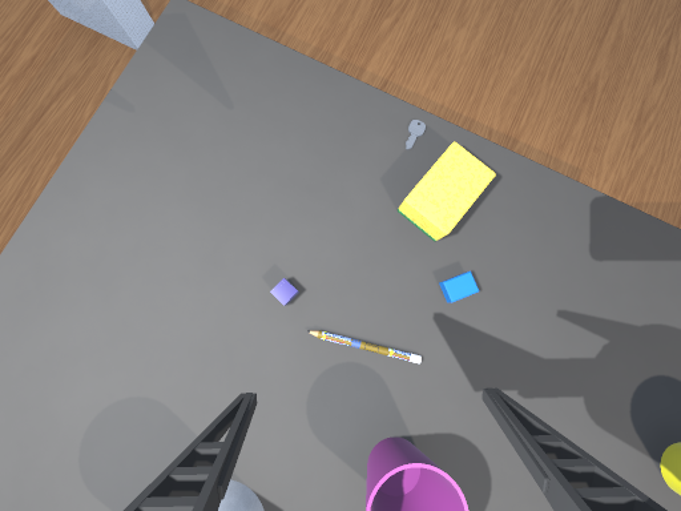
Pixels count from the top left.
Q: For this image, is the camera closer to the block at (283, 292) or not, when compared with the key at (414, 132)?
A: Yes
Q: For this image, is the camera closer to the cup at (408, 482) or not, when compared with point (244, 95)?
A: Yes
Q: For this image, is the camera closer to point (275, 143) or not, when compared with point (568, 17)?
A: Yes
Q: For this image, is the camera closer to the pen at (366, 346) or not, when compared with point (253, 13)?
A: Yes
